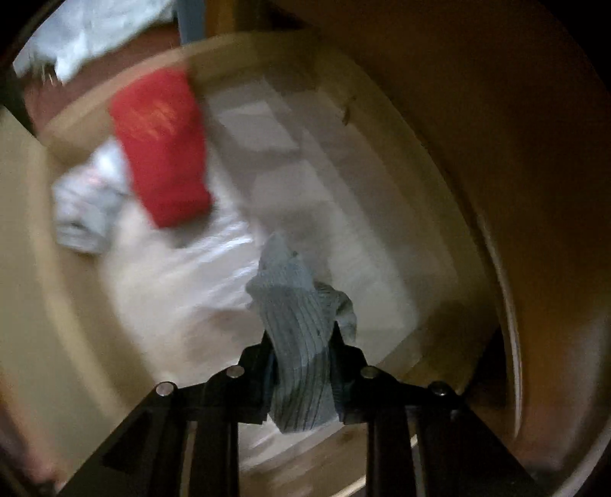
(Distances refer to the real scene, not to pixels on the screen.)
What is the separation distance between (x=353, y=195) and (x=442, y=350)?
6.94 inches

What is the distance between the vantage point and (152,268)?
0.162 metres

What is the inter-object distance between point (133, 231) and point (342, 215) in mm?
184

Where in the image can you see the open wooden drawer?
[41, 267]

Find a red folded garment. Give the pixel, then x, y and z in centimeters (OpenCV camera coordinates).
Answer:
[162, 149], at (-8.8, -7.3, 11.7)

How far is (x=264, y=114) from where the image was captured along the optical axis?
19.7cm

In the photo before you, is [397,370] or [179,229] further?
[397,370]

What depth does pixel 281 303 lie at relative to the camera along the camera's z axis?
99 millimetres

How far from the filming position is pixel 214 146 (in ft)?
0.601

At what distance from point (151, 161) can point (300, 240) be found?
0.131 meters

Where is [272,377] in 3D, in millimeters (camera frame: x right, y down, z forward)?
(-11, 44, 84)

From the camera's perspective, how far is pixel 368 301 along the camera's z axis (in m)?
0.203

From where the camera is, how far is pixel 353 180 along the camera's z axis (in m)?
0.210

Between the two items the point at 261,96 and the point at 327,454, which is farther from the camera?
the point at 261,96

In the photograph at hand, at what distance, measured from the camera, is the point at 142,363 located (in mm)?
141

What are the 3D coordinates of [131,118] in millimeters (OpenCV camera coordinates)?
(-116, -99, 105)

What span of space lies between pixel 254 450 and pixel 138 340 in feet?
0.462

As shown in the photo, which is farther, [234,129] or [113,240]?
[234,129]

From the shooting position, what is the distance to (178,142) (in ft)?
0.403
